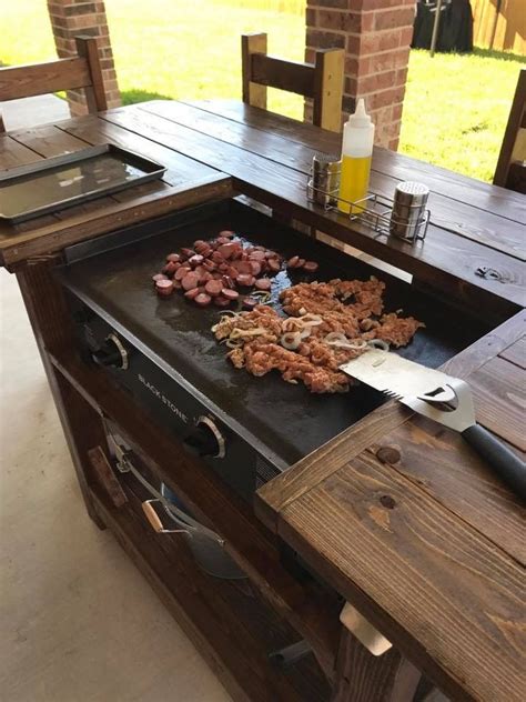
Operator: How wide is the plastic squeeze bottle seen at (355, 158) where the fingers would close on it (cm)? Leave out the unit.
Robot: 5
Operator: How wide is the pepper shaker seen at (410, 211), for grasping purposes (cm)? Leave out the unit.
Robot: 6
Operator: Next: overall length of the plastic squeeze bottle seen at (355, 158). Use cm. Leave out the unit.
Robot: 21
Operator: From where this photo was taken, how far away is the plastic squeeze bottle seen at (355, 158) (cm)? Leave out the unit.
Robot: 154
